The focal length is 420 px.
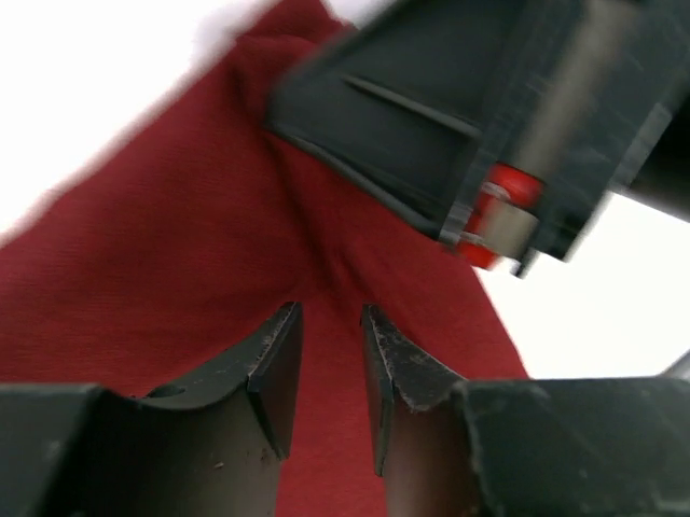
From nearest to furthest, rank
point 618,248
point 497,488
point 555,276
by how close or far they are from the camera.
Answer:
point 497,488
point 555,276
point 618,248

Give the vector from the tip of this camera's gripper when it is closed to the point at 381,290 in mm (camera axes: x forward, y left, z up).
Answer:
(36, -20, 5)

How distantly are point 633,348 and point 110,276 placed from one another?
1.303 ft

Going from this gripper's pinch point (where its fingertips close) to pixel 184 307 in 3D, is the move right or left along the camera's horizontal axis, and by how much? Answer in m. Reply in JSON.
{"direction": "left", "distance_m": 0.054}

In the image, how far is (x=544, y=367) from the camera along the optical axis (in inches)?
11.47

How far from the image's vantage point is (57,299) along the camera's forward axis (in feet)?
0.43

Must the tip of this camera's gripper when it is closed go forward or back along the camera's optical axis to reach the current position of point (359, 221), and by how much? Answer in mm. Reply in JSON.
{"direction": "forward", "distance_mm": 24}

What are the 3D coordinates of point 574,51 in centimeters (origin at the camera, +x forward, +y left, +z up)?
(6.6, -3.6, 3.4)

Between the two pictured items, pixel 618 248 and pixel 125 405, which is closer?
pixel 125 405

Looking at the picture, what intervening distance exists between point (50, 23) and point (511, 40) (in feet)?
0.39

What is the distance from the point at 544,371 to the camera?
29.3cm

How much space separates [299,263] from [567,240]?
0.11 metres

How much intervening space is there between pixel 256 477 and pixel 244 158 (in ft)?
0.35

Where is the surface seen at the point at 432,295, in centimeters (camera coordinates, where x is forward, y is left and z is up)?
(20.1, -4.0, -1.5)

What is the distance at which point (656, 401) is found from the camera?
1.30 inches

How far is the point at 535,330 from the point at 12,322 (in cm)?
26.9

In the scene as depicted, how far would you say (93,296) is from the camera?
0.14 meters

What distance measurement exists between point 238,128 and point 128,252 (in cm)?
5.5

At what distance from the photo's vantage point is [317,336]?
18.4 centimetres

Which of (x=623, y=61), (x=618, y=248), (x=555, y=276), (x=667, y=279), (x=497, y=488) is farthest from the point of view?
(x=667, y=279)

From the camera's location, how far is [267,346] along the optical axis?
10.0 cm

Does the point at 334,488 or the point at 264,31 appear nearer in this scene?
the point at 264,31

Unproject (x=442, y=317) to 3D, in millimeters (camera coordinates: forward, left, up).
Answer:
(207, -46, -26)

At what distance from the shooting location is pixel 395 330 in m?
0.11

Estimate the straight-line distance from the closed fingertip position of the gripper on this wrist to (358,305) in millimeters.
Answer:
37

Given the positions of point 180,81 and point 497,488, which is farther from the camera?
point 180,81

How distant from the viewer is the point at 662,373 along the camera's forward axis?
0.41 m
